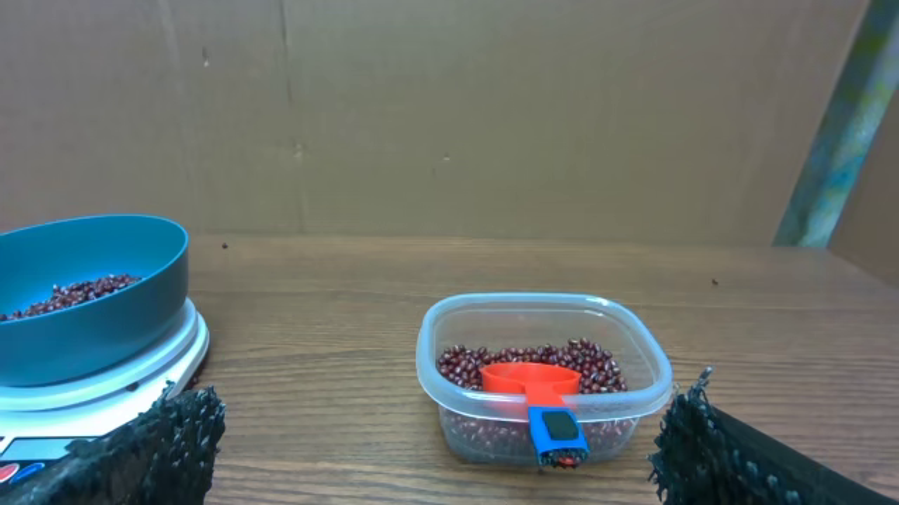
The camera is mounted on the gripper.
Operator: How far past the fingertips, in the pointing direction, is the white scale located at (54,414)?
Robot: 15 cm ahead.
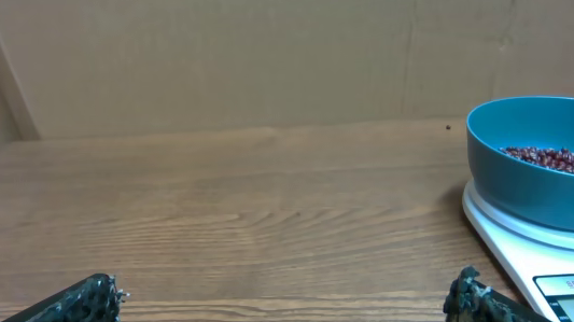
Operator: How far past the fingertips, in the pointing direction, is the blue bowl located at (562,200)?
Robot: 15 cm ahead.
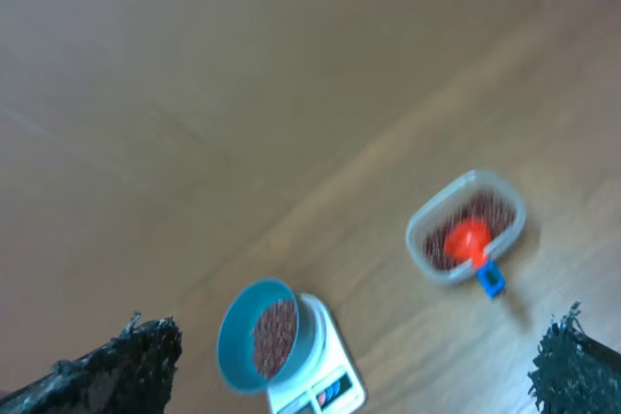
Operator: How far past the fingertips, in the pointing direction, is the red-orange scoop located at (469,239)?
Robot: 37 cm ahead.
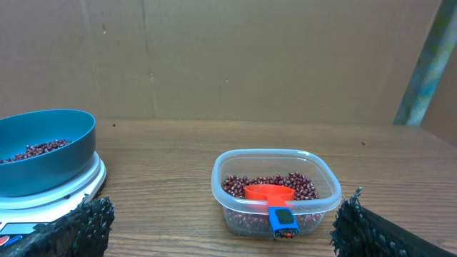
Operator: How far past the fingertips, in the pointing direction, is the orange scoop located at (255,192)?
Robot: 16 cm ahead.
